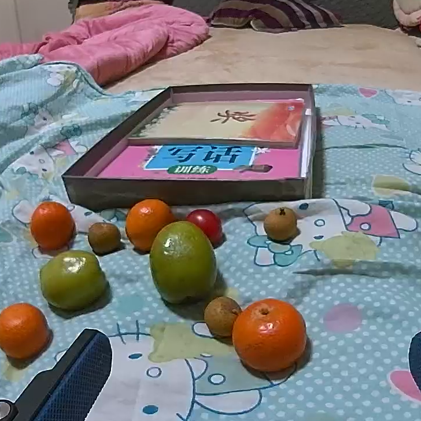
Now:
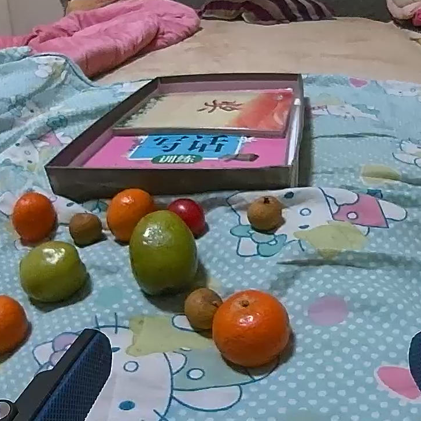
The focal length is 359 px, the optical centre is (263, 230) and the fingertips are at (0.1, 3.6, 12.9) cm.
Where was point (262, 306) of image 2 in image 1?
[281, 314]
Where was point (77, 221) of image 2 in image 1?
[96, 231]
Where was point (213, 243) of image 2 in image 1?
[230, 253]
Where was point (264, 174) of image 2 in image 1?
[279, 185]
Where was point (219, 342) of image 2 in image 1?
[239, 348]
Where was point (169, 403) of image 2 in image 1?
[192, 407]
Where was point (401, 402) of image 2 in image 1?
[412, 404]
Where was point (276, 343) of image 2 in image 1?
[294, 350]
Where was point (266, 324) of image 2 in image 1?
[285, 331]
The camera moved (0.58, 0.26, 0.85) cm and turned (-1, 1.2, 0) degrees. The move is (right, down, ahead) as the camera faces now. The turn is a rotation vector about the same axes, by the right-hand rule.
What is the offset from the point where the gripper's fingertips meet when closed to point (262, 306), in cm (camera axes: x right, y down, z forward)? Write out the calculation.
In image 1: (281, 314)
Lens distortion: small
Without the rotation = (281, 314) rotated by (1, -1.2, 0) degrees = (273, 307)
Shift in x = 273 - 262 = 11 px
Pixels from centre = 273 - 263 = 10 px
Depth = (focal length * move right - pixels from centre * move ahead) / shift = (359 * 0.58 - 10 * 0.85) / 11 = (208.22 - 8.5) / 11 = 199.72 / 11 = 18.2 cm
Right of the camera = (x - centre x) * depth / focal length = (262 - 263) * 18.2 / 359 = -0.1 cm
Down from the camera = (y - centre y) * depth / focal length = (306 - 230) * 18.2 / 359 = 3.9 cm
From the fingertips = (right, down, depth) - fingertips = (-0.1, 3.9, 18.2) - (0.1, 3.6, 12.9) = (-0.2, 0.3, 5.3) cm
Between the fingers? no
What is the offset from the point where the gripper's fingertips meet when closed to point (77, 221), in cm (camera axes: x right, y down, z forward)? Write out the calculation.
In image 1: (96, 231)
Lens distortion: too large to triangulate
Depth by eye ≈ 24.4 cm
Right of the camera ≈ -14.0 cm
Down from the camera ≈ -0.6 cm
From the fingertips = (right, down, depth) - fingertips = (-14.0, -0.6, 24.4) - (0.1, 3.6, 12.9) = (-14.1, -4.2, 11.5) cm
Between the fingers? no
